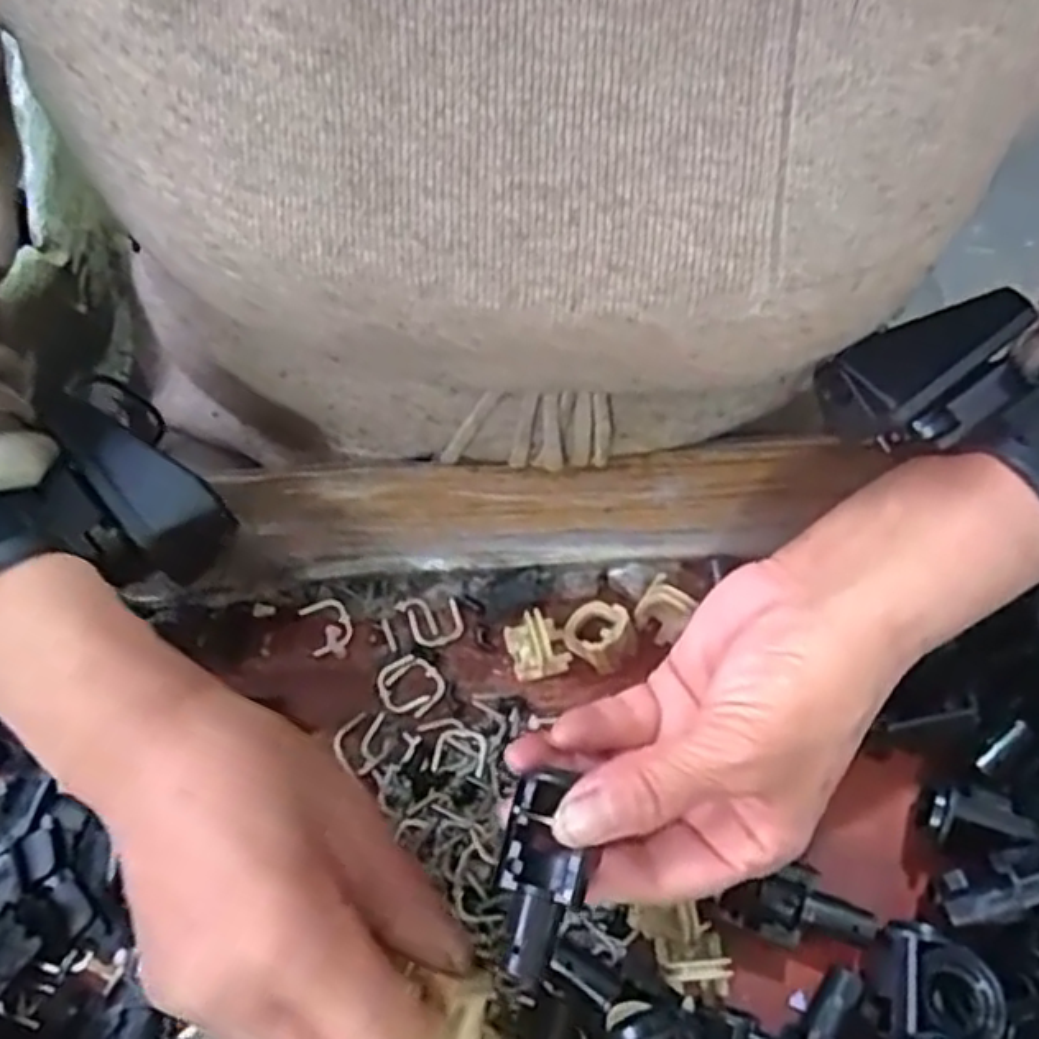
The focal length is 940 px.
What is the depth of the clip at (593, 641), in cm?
33.9
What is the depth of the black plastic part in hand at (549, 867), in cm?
26.0
